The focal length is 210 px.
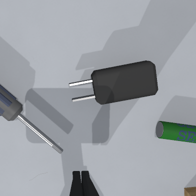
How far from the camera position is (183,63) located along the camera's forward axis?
18.2 cm

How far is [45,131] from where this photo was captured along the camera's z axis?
0.179 m

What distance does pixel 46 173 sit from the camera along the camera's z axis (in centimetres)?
18.8

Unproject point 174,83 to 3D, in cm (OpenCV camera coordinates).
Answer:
(6.2, -1.3, 18.5)

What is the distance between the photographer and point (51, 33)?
0.531 feet

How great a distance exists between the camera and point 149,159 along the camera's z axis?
198 mm

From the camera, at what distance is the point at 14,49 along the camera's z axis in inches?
6.31

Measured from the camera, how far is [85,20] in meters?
0.163

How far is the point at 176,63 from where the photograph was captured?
0.595 feet

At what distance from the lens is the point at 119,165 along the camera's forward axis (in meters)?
0.195
